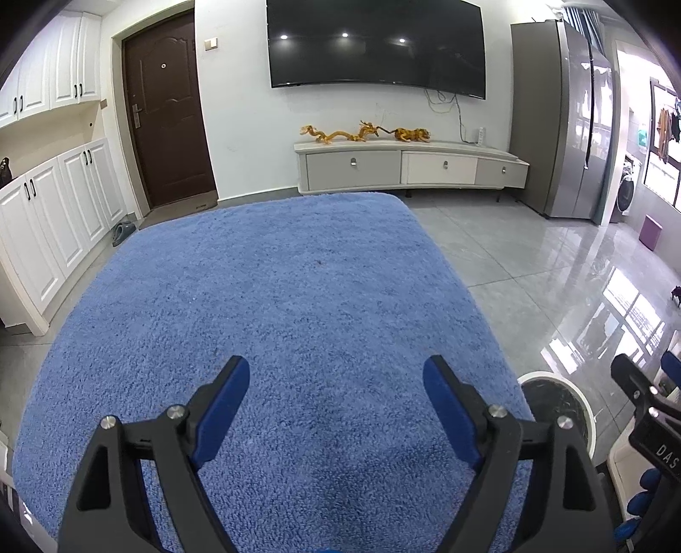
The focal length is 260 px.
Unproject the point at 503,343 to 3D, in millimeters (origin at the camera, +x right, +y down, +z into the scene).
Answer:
(561, 190, 738)

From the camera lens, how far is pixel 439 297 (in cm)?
25.3

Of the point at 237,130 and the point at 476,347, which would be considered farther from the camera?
the point at 237,130

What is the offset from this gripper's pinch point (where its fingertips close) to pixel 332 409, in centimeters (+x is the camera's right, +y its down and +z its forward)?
(-0.3, 5.3, 4.1)

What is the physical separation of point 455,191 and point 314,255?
6.513ft

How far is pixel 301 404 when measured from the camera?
17.6 centimetres

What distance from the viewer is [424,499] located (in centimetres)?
11.4

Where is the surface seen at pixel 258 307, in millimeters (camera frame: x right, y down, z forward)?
(-80, 21, 258)

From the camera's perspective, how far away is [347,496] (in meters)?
0.122

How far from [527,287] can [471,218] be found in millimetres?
693

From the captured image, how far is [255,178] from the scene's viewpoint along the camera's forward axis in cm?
165.7

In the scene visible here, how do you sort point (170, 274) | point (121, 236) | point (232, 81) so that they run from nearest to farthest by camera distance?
point (170, 274), point (232, 81), point (121, 236)

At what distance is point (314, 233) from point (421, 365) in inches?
9.60

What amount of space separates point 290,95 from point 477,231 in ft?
4.712

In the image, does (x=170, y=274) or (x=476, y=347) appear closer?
(x=476, y=347)

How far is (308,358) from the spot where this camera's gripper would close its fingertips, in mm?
85

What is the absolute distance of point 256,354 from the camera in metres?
0.212

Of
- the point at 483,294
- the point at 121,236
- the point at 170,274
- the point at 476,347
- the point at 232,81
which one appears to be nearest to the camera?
the point at 476,347

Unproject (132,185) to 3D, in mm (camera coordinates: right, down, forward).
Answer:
(-1940, -956, 1765)

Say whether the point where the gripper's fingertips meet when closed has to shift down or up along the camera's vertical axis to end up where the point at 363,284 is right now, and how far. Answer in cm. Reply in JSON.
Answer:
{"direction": "up", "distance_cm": 3.7}

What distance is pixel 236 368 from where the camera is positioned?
0.097m

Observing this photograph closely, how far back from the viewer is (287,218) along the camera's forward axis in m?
0.416

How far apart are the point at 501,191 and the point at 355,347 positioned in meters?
2.359

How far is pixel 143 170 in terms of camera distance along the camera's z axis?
6.144 feet

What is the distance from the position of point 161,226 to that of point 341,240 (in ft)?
1.321

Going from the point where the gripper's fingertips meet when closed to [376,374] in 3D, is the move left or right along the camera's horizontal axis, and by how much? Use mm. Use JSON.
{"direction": "right", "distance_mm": 31}

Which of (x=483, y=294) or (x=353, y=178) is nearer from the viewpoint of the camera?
(x=483, y=294)
